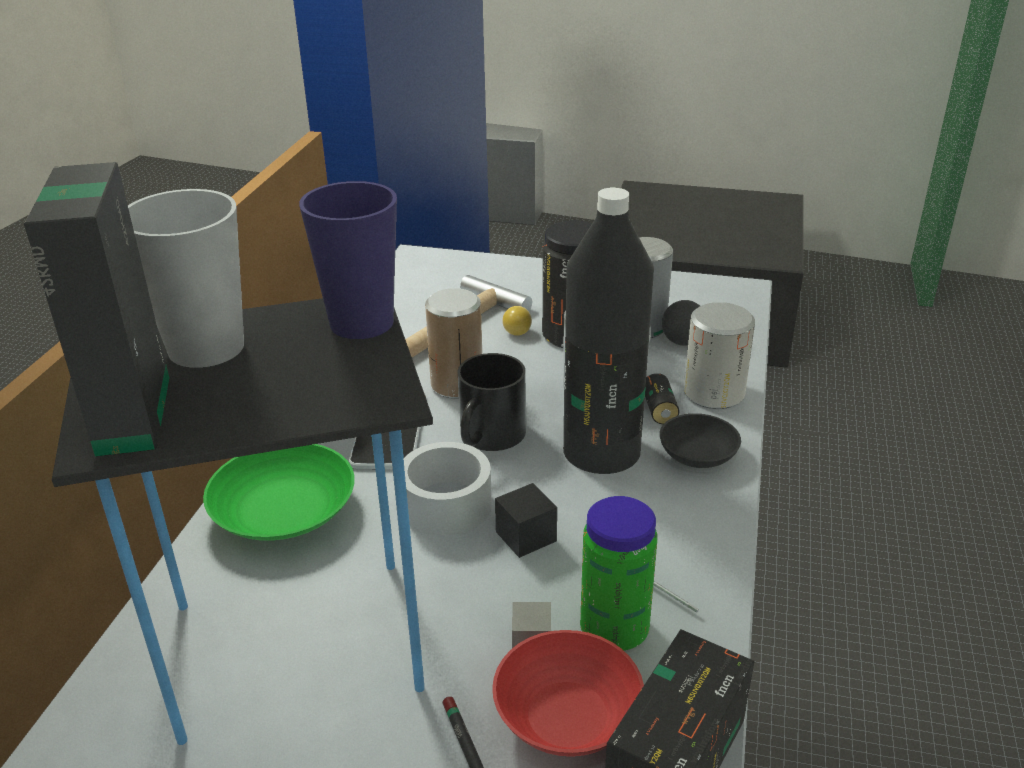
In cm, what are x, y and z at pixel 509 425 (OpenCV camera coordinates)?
(-0.3, 4.7, 112.8)

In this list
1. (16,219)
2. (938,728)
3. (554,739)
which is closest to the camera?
(554,739)

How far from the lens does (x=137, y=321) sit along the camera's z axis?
647 mm

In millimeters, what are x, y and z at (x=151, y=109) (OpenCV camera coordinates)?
(-1553, -1183, 4314)

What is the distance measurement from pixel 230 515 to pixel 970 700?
1566 millimetres

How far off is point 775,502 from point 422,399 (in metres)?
1.895

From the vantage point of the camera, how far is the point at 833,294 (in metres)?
3.314

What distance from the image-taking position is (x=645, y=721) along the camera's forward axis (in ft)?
2.431

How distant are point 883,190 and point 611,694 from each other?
2946mm

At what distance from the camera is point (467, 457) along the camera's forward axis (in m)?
1.067

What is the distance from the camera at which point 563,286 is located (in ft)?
4.159

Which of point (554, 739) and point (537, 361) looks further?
point (537, 361)

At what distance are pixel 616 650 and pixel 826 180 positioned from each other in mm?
2921

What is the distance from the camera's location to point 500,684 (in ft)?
2.714

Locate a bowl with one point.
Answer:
(565, 691)

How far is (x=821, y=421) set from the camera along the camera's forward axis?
2720 millimetres

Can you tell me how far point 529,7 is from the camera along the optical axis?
3.490 m

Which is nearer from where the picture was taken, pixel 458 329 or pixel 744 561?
pixel 744 561
